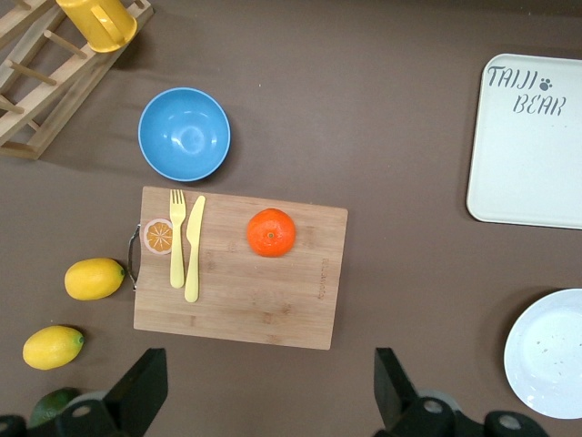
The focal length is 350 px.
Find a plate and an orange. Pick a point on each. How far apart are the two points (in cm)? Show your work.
Plate: at (542, 359), depth ≈ 59.5 cm
Orange: at (271, 228), depth ≈ 51.2 cm
Gap across the image ≈ 50.8 cm
Depth gap = 59.5 - 51.2 = 8.3 cm
Straight-line distance = sqrt(gap across the image^2 + depth gap^2) = sqrt(50.8^2 + 8.3^2) = 51.5 cm
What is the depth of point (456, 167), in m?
0.574
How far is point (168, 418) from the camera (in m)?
0.605
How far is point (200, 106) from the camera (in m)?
0.537
